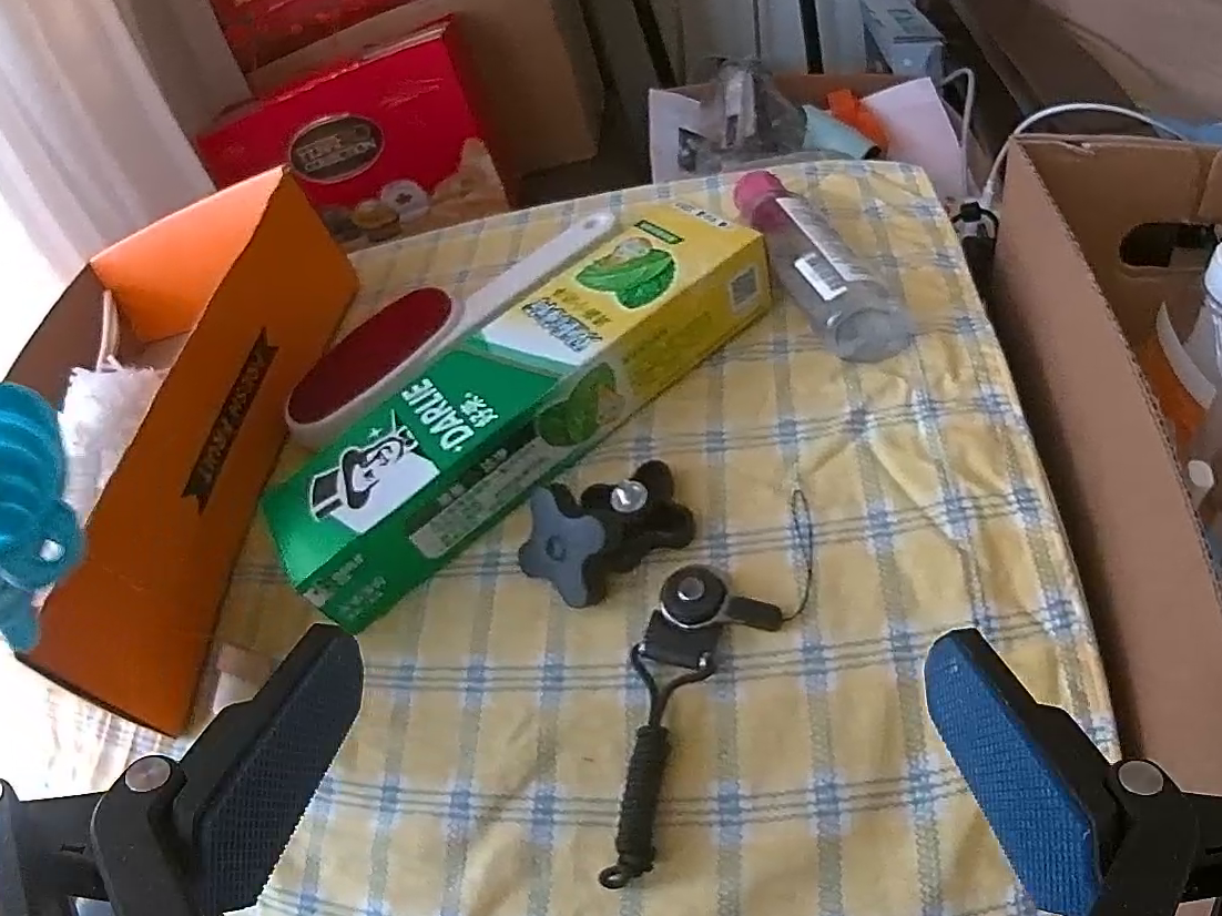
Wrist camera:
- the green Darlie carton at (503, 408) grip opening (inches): 2.6
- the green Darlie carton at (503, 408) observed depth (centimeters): 24.5
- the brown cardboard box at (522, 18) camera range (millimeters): 630
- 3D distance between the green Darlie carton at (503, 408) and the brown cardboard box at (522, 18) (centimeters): 58.8
